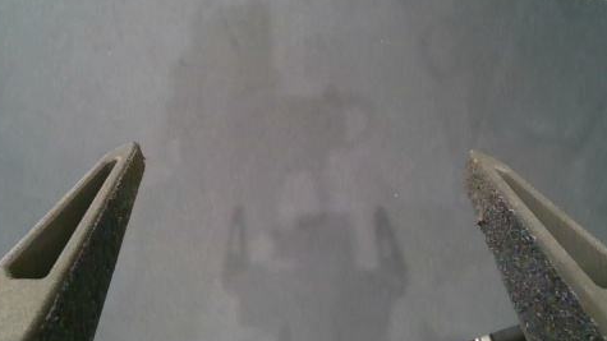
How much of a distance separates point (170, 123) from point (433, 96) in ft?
0.672

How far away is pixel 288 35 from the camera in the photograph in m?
0.327

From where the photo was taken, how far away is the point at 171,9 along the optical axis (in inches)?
12.90

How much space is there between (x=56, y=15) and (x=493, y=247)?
1.193ft

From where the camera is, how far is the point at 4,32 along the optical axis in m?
0.325

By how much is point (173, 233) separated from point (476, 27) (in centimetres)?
28.2

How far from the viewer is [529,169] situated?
0.321 m

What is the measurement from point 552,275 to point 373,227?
230 mm

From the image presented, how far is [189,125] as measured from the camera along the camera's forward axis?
0.322 meters

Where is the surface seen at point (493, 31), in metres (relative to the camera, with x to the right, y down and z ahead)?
(0.144, -0.106, 0.328)

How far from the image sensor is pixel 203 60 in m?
0.325

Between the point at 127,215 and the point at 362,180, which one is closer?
the point at 127,215

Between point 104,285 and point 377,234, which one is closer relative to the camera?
point 104,285

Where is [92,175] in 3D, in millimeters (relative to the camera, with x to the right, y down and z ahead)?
(-54, 1, 101)

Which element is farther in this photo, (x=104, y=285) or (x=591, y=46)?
(x=591, y=46)

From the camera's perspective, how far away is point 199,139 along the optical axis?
1.054ft

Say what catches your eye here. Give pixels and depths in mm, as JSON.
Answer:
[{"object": "bare black mat", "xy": [281, 96], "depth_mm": 324}]

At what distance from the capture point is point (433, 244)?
1.038ft
